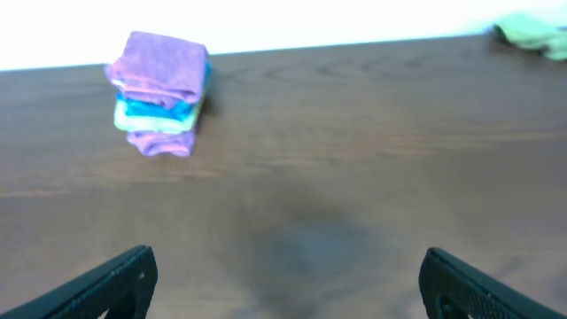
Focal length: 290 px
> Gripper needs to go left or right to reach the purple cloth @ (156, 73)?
left
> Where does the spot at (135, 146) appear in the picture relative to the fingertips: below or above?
above
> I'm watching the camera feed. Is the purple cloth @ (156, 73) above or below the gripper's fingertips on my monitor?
above
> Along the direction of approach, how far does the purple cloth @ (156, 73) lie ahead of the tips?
345 mm
